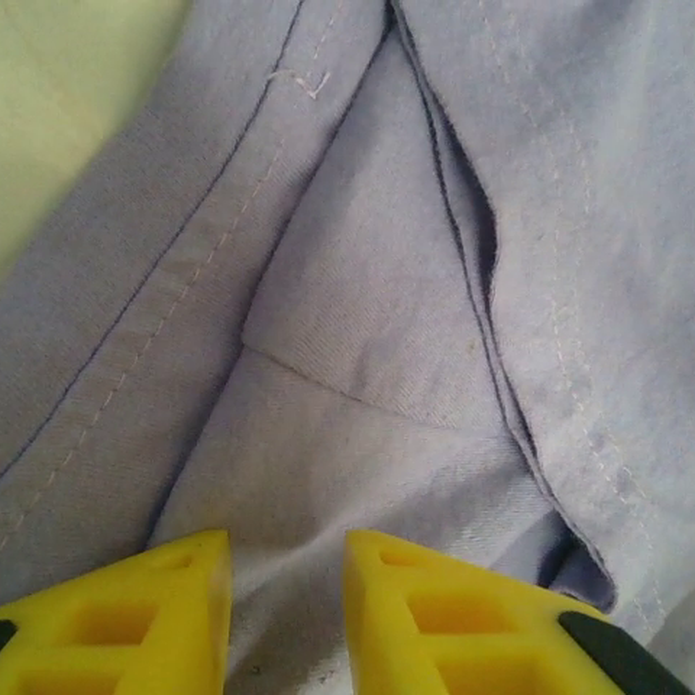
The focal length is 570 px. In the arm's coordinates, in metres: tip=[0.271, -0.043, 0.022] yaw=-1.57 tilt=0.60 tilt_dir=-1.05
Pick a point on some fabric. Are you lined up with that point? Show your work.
Fabric: at (394, 274)
Spot straight below the gripper: (286, 558)
Offset right in the picture ≈ 0.022 m
Offset up in the picture ≈ 0.045 m
Picture right, in the arm's axes = (cos(yaw), sin(yaw)) = (cos(-1.57), sin(-1.57)) = (0.001, -1.000)
Picture up, in the arm's axes = (-sin(yaw), cos(yaw)) = (1.000, 0.001)
Move = offset right × picture right + offset up × picture up = 0.022 × (0.001, -1.000) + 0.045 × (1.000, 0.001) = (0.045, -0.022) m
New position = tip + move = (0.271, -0.043) + (0.045, -0.022) = (0.316, -0.065) m
Length of the move = √(0.045² + (-0.022)²) = 0.050 m
Lined up (within 0.02 m)? 0.050 ≥ 0.02, so no
